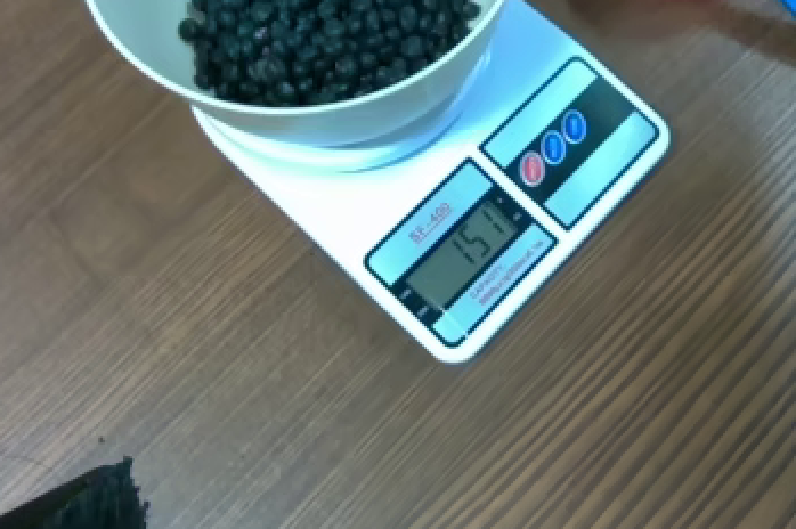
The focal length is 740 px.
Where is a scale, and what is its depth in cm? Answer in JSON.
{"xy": [450, 210], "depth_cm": 32.5}
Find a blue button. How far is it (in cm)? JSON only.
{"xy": [573, 124], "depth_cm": 34.0}
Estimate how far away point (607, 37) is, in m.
0.38
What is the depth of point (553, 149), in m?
0.34
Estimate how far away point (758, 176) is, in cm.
35.6
